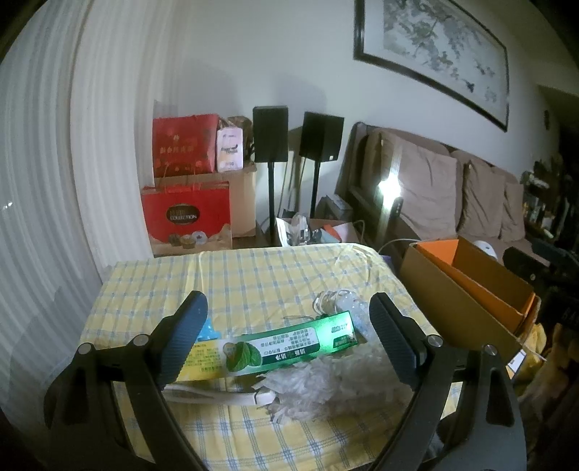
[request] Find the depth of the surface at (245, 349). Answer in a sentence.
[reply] The surface at (245, 349) sits 0.21 m from the camera.
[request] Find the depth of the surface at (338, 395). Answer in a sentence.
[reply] The surface at (338, 395) sits 0.18 m from the camera.
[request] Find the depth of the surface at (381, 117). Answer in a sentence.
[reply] The surface at (381, 117) sits 1.08 m from the camera.
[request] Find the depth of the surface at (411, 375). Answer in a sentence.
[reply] The surface at (411, 375) sits 0.06 m from the camera.
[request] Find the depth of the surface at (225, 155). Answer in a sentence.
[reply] The surface at (225, 155) sits 0.75 m from the camera.
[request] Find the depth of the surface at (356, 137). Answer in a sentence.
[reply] The surface at (356, 137) sits 1.09 m from the camera.
